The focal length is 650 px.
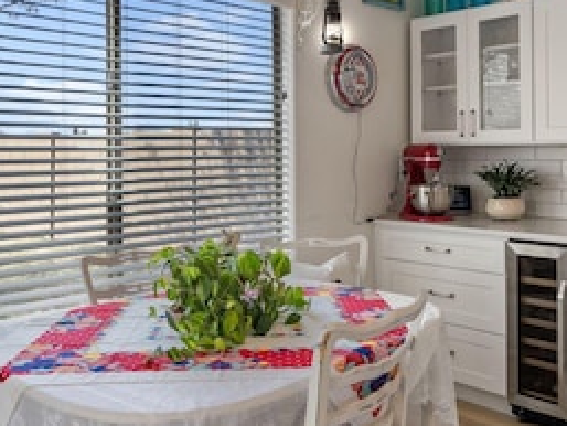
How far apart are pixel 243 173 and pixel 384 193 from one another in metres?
1.03

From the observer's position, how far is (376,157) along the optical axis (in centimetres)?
382

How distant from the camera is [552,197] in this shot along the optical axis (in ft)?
11.9

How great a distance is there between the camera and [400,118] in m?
3.95

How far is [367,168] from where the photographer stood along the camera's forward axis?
3.77 meters

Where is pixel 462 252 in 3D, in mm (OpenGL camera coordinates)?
(931, -197, -3369)

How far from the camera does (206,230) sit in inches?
123

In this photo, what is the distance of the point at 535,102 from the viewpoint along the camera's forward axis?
3.37 m

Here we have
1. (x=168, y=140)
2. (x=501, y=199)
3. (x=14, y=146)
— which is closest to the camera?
(x=14, y=146)

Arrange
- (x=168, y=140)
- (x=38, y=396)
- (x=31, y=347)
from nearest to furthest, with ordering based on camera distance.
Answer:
(x=38, y=396)
(x=31, y=347)
(x=168, y=140)

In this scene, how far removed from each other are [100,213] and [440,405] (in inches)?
60.0

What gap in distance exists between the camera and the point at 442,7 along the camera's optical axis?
12.6ft

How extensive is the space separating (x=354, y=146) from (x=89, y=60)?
159cm

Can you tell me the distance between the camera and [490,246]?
3.24 meters

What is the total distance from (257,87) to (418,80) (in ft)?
3.74

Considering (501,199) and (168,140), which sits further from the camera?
(501,199)

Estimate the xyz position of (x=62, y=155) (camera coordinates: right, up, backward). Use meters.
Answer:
(-0.86, 0.23, -2.60)

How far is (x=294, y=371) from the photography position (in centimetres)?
157

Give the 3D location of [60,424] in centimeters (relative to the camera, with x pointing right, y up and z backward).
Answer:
(-48, -45, -147)

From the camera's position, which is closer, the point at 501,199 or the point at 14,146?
the point at 14,146

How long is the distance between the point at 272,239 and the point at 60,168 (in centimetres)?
117

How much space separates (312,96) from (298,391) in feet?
7.13

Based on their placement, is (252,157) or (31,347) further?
(252,157)
